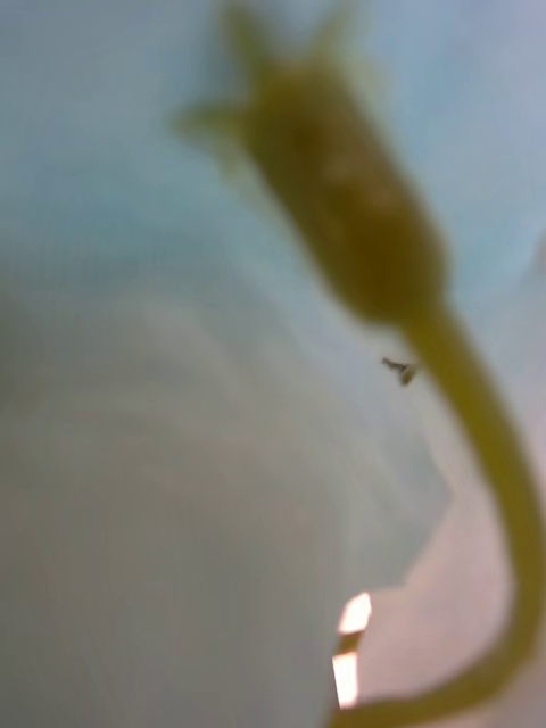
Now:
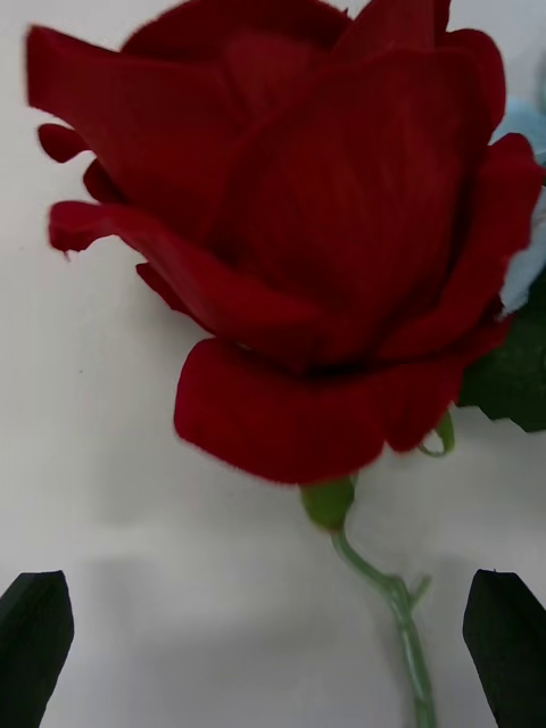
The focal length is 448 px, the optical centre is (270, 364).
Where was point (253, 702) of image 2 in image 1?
out of view
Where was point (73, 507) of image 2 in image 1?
out of view
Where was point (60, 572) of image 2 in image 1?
out of view
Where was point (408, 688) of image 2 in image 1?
out of view
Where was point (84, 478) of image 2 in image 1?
out of view
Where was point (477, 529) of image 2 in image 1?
out of view
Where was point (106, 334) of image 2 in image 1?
out of view
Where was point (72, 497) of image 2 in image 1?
out of view
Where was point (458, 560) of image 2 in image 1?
out of view
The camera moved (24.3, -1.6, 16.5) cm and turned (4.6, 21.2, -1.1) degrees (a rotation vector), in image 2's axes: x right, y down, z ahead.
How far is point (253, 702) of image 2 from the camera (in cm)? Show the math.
Match in image 1: out of view, so can't triangulate
Depth ≈ 13.6 cm
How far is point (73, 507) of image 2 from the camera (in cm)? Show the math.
Match in image 1: out of view, so can't triangulate
Depth ≈ 12.6 cm
